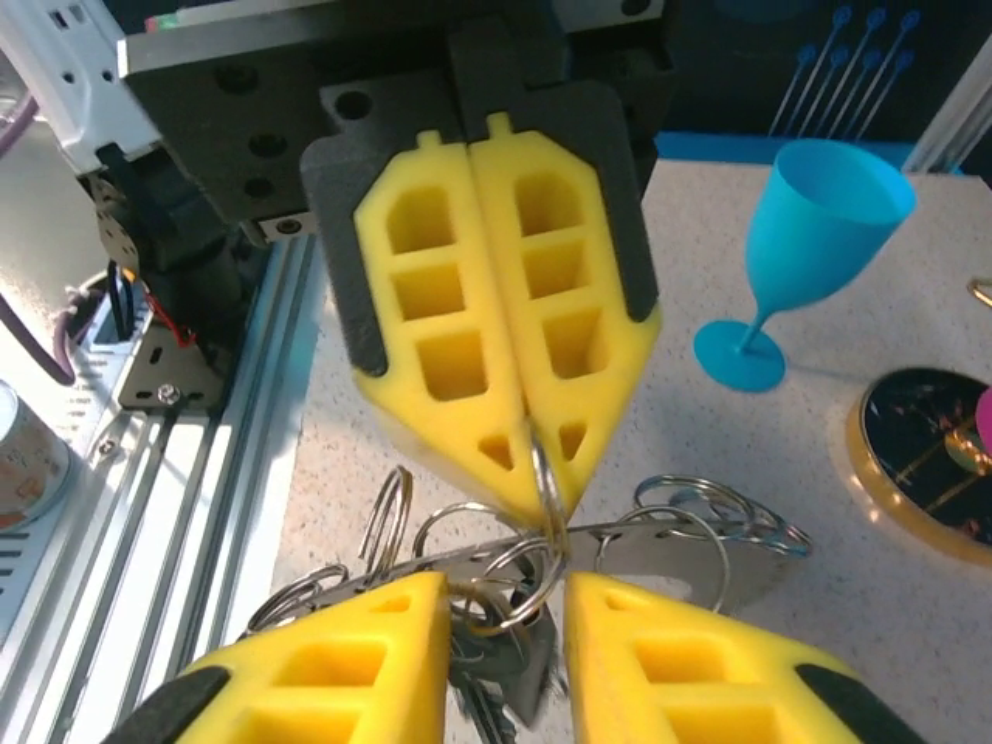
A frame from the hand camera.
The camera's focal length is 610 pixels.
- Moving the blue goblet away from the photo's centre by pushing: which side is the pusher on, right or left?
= left
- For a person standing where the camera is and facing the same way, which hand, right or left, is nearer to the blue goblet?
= right
